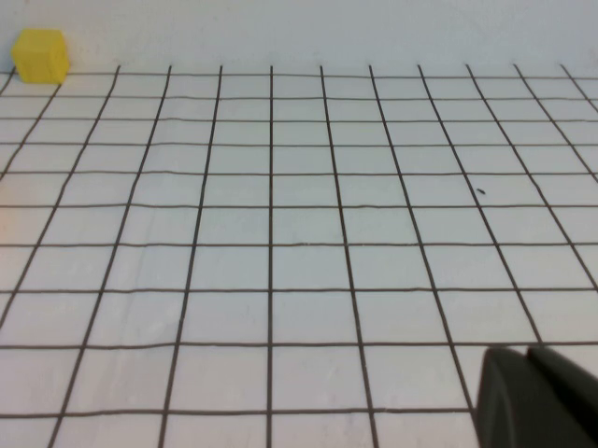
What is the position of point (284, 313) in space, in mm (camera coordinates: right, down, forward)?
(-4, 52, 356)

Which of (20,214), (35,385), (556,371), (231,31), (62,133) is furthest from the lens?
(231,31)

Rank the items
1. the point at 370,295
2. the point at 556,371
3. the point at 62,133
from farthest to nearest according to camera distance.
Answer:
the point at 62,133 → the point at 370,295 → the point at 556,371

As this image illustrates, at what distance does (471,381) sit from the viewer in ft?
1.080

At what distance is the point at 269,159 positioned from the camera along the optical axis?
477mm

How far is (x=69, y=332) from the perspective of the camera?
341 millimetres

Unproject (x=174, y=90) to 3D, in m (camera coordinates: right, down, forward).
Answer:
(-0.115, -0.139, 0.558)

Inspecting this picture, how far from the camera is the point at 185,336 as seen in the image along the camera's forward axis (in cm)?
34.1

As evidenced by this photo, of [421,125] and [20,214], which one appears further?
[421,125]

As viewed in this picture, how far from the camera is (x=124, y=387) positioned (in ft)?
1.038

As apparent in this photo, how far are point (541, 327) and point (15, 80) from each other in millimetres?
518

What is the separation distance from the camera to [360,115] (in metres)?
0.536

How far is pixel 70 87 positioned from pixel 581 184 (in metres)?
0.474

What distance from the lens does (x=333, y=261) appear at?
389mm

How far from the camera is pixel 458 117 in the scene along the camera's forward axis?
54.2 cm

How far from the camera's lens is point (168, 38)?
0.567m

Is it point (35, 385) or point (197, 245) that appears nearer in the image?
point (35, 385)

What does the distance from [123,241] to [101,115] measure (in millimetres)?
176

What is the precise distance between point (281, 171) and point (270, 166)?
1.2cm

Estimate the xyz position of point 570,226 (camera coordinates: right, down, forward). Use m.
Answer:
(0.210, -0.003, 0.429)

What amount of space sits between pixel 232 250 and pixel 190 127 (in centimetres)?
16.6

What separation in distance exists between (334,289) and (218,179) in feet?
0.474

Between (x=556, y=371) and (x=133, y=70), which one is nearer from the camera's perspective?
(x=556, y=371)
